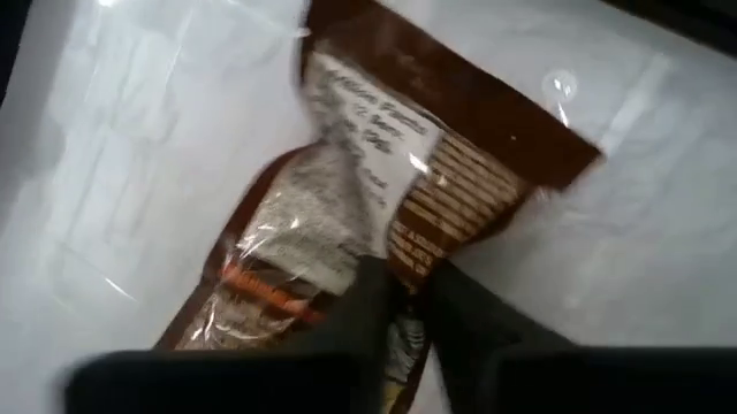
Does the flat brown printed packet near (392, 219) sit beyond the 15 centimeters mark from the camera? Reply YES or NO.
NO.
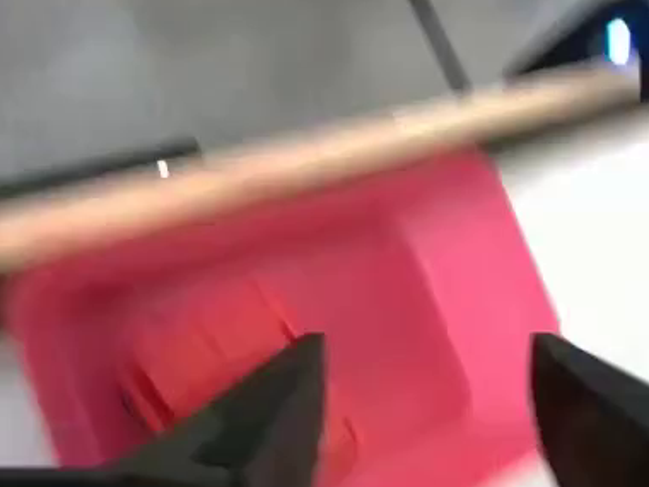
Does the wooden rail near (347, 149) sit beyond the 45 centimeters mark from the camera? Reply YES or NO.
NO.
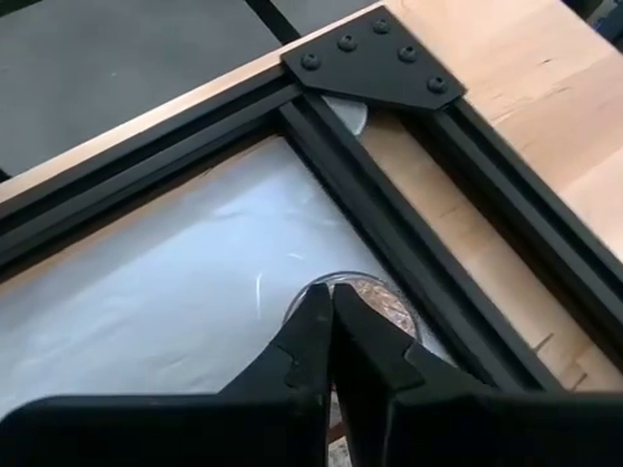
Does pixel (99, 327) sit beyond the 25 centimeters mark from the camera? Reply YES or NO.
NO.
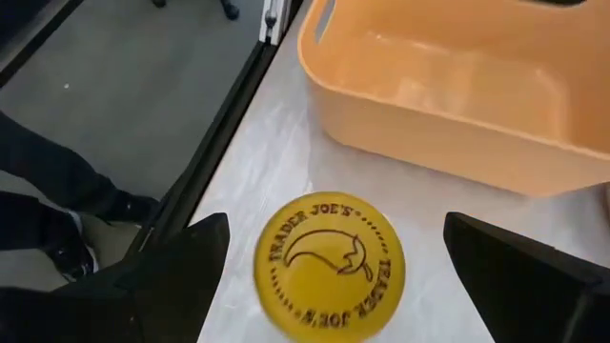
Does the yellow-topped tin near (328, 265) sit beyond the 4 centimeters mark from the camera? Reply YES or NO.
YES.
